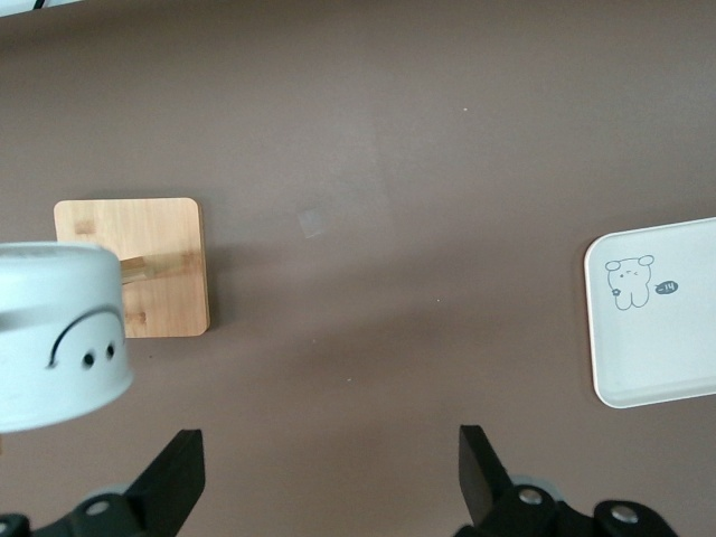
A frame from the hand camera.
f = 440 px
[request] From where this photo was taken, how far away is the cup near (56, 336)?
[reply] 22.9 cm.
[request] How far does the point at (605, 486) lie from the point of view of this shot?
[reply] 55.5 cm.
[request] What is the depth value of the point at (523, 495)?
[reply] 10.5 cm.
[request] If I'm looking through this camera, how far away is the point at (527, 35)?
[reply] 48.1 cm.
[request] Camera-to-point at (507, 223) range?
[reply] 50.7 cm.
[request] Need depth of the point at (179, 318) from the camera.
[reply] 50.0 cm.
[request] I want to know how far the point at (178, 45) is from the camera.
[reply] 47.1 cm.
